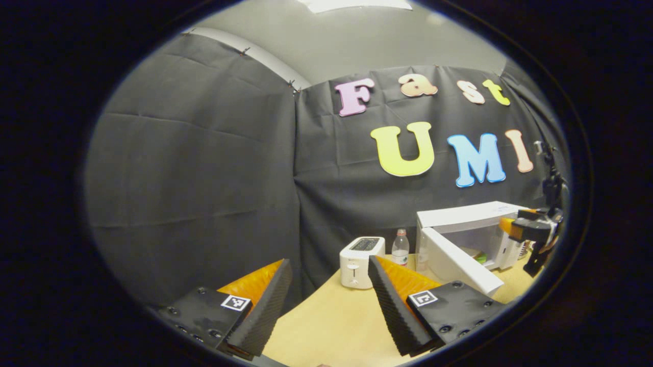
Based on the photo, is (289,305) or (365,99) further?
(365,99)

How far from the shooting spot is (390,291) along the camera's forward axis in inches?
2.96

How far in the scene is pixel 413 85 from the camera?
784 millimetres

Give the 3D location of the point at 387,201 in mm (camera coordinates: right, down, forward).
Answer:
(317, 88, 798)

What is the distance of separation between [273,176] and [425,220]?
2.465 ft

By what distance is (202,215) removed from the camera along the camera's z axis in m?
0.476

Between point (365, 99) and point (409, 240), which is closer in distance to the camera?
point (409, 240)

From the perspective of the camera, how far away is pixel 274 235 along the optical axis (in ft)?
2.507

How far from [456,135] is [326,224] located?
0.962 meters

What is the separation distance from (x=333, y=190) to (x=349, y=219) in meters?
0.201

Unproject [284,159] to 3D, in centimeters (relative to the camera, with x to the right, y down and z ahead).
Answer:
(-24.8, -18.3, 94.6)

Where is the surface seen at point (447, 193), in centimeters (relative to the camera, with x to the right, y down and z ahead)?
(62.7, 4.0, 67.4)

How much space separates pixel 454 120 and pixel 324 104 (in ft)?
2.959

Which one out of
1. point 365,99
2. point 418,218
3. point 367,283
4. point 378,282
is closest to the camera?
point 378,282

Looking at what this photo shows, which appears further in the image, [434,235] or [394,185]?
[394,185]

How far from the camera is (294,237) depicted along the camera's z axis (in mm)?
887

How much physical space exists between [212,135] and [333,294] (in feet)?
2.855

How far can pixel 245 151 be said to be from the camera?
70.6 centimetres

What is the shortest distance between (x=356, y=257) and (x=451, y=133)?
868 mm

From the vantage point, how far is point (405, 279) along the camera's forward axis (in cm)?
8.8

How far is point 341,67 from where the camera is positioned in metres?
1.982

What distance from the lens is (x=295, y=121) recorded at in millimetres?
1118

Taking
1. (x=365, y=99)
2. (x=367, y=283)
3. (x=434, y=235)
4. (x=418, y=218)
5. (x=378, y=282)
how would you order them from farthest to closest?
(x=365, y=99), (x=418, y=218), (x=367, y=283), (x=434, y=235), (x=378, y=282)
